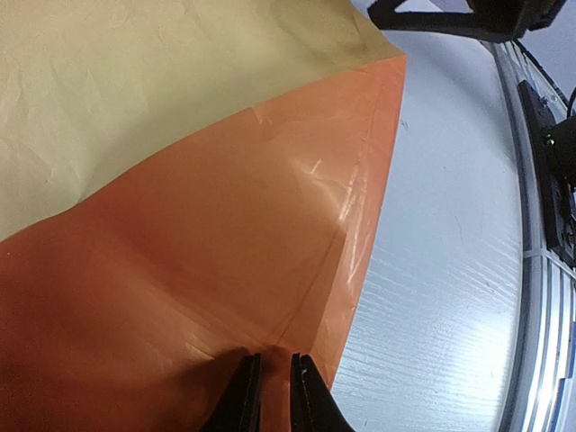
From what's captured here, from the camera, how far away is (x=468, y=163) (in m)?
0.174

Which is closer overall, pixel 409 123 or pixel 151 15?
pixel 151 15

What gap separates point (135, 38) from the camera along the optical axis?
11.8 cm

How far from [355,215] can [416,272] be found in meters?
0.043

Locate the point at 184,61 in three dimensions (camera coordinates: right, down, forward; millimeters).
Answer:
(-42, -66, 121)

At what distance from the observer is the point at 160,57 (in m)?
0.117

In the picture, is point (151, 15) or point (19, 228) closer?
point (19, 228)

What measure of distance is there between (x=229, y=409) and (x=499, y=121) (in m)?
0.291

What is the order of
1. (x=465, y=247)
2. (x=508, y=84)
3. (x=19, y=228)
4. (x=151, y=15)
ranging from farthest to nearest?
(x=508, y=84)
(x=465, y=247)
(x=151, y=15)
(x=19, y=228)

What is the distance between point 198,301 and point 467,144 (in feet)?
0.635

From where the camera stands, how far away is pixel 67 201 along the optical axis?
0.088m

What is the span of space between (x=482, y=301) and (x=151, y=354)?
168 millimetres

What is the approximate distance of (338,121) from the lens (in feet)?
0.450

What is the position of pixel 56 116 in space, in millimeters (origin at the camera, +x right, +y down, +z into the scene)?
(-89, -37, 96)

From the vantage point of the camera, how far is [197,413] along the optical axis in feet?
0.273

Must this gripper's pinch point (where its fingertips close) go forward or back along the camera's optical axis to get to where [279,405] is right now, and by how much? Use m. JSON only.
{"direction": "back", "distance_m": 0.030}

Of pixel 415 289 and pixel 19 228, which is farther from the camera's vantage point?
pixel 415 289

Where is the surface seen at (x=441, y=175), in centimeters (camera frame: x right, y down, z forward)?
(9.3, -2.0, 16.0)

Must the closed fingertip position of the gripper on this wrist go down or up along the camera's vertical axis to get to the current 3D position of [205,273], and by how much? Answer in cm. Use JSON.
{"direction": "up", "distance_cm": 3.1}

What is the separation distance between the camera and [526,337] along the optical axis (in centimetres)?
14.8

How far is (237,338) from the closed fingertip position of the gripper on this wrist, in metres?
0.017

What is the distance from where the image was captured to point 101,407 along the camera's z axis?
0.073 m

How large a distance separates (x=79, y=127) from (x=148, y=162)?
3.5 centimetres

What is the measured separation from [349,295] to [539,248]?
17.7 cm

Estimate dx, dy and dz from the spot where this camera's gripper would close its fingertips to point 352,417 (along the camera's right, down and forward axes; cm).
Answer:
(2.9, 3.1, 0.8)

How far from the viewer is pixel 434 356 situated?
122 mm

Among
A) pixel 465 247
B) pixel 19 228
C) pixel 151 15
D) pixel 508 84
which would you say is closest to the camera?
pixel 19 228
